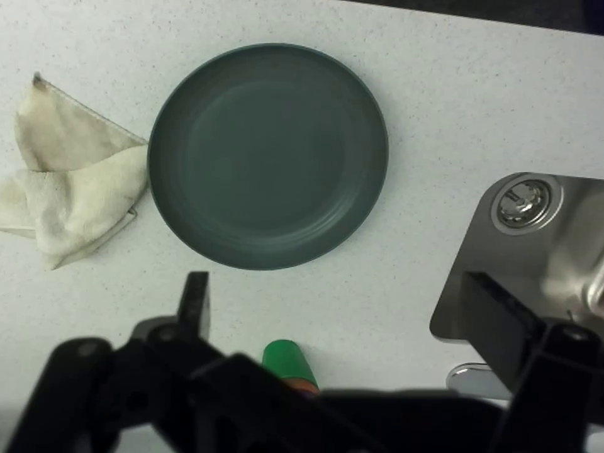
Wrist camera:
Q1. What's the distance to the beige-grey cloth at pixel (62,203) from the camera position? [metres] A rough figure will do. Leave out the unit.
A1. 0.49

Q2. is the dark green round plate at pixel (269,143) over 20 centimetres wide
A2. Yes.

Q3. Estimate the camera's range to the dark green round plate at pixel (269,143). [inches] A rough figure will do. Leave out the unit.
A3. 20

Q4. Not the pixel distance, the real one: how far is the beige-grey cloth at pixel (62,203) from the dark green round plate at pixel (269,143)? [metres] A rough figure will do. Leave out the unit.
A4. 0.23

